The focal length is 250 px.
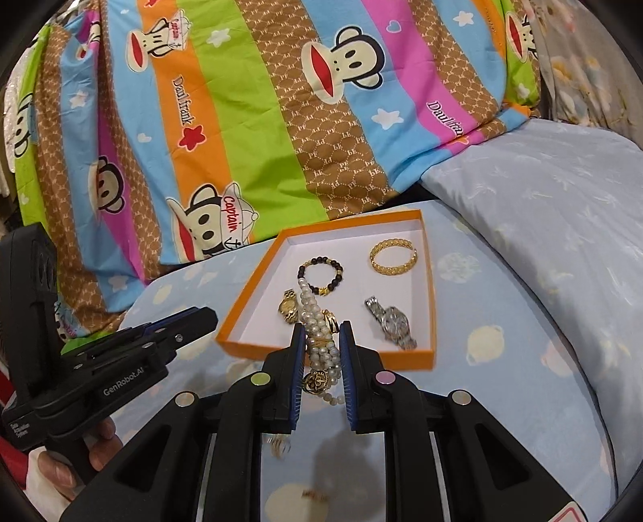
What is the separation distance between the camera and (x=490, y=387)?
14.0 centimetres

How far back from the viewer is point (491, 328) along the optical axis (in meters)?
0.176

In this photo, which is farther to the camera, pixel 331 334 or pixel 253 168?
pixel 253 168

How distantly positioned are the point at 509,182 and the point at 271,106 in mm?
474

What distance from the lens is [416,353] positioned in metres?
0.160

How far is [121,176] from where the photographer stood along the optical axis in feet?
1.682

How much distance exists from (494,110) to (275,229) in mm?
588

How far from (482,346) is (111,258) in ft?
2.641

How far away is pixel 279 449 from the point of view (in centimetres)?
15.5

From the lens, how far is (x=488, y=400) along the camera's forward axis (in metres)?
0.133

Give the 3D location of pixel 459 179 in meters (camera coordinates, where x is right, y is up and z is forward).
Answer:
(0.203, 0.135, 0.314)

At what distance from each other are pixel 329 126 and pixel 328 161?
7.8cm

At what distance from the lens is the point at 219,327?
0.290 meters

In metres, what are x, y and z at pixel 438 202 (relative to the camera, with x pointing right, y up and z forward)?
(0.184, 0.109, 0.360)

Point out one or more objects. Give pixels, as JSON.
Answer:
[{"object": "pearl bracelet", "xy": [320, 333]}]

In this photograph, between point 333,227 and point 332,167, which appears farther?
point 332,167

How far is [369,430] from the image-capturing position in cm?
6.0

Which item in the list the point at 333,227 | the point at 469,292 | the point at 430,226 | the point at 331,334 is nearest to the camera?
the point at 331,334
